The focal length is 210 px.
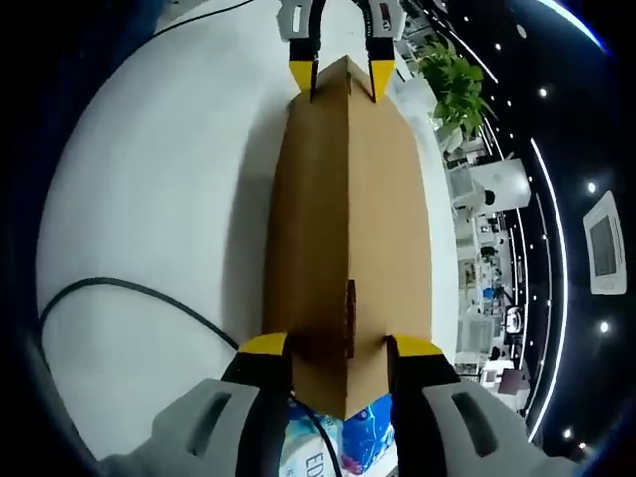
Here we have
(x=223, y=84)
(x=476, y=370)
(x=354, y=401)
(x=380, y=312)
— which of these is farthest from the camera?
(x=476, y=370)

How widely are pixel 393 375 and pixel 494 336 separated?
3.56 meters

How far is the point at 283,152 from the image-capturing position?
187 millimetres

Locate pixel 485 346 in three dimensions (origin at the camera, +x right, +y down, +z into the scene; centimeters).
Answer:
(160.8, 109.5, 154.9)

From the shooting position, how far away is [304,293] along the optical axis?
123mm

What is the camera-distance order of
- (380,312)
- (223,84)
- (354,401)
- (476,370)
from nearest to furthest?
(354,401) → (380,312) → (223,84) → (476,370)

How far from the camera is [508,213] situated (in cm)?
416.8

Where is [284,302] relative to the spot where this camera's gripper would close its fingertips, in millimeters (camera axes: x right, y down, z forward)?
(-43, -14, 8)

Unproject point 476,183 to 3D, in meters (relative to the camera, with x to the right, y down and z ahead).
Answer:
(1.953, -0.792, 2.262)

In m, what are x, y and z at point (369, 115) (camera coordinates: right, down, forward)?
(0.032, -0.110, 0.157)

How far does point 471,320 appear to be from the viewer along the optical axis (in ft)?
5.76

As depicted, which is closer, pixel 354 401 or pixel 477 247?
pixel 354 401

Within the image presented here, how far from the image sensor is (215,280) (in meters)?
0.13

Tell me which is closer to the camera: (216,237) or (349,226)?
(349,226)

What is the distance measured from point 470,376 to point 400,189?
359.6 centimetres

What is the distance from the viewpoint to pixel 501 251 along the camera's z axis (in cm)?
423.2

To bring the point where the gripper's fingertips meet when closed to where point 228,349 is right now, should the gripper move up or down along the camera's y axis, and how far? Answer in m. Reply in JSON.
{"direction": "down", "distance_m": 0.026}

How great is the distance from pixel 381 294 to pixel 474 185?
277.7 cm

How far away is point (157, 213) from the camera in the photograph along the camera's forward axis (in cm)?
10.5

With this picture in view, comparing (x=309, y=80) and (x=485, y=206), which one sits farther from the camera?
(x=485, y=206)

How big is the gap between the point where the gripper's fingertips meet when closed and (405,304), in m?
0.05

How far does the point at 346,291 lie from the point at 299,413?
4.99 inches

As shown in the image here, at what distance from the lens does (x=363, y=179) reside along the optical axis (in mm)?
129

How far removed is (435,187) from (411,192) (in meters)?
0.62

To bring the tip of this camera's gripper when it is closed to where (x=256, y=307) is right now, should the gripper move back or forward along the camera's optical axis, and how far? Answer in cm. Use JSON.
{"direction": "forward", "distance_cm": 2.8}

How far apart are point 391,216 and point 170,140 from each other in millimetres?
182

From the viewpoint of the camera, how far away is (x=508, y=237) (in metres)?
4.14
